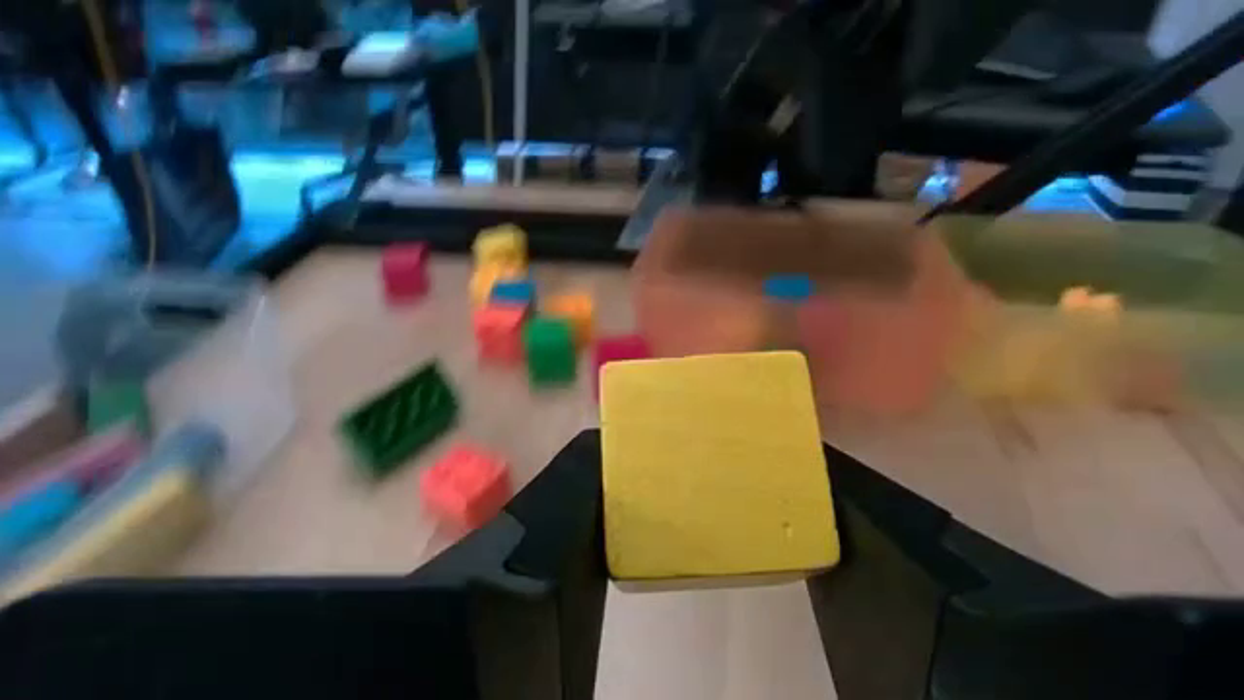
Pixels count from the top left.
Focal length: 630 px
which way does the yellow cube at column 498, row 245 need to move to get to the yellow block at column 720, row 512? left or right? right
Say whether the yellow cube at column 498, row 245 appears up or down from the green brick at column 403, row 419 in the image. up
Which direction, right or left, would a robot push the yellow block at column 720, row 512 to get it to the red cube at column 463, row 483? left
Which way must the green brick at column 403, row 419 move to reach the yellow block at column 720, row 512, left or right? right
